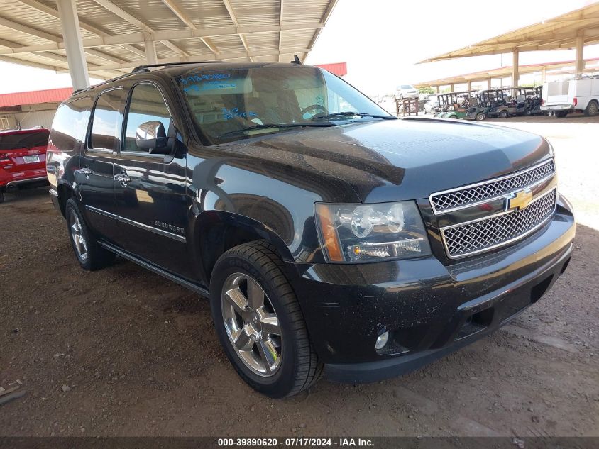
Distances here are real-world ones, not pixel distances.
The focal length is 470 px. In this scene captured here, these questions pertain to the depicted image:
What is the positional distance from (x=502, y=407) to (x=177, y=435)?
1.66 metres

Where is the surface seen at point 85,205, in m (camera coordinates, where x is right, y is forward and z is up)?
(-2.05, 4.50, 0.18)

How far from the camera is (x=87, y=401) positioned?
274cm

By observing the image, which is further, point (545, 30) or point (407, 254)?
point (545, 30)

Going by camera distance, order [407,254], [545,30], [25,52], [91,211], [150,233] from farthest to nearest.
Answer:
[545,30] > [25,52] > [91,211] > [150,233] > [407,254]

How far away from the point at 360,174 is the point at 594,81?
2548 cm

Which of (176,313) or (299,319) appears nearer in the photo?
(299,319)

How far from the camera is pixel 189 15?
16.9 metres

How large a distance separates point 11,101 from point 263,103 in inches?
1549

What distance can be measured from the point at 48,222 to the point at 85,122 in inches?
176

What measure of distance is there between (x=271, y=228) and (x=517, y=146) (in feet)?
4.60

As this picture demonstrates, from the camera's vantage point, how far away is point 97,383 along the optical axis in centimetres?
292

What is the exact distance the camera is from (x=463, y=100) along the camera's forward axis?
104 ft

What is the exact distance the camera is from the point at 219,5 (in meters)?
15.9

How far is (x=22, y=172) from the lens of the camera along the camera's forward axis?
1073 cm

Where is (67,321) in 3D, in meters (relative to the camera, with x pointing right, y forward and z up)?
(-1.91, 3.88, -0.80)

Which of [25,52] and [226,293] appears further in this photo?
[25,52]

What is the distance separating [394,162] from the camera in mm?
2233

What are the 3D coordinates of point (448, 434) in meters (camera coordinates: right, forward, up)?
(0.70, 2.22, -0.99)

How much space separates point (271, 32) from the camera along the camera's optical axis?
2111 centimetres

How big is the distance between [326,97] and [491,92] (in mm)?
29219

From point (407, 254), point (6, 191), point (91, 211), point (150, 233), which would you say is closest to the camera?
point (407, 254)

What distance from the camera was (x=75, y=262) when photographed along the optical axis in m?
5.50
